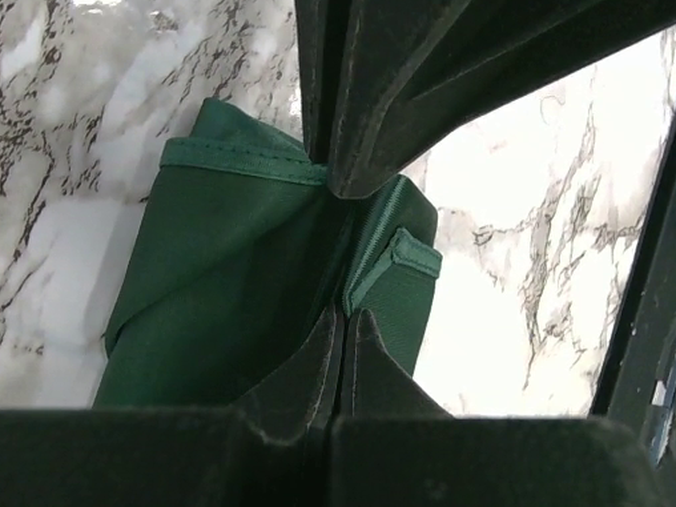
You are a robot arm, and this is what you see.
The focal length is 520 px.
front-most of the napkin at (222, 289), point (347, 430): Point (347, 430).
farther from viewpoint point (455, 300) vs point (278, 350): Point (455, 300).
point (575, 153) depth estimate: 27.0 cm.
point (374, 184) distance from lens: 11.1 cm.
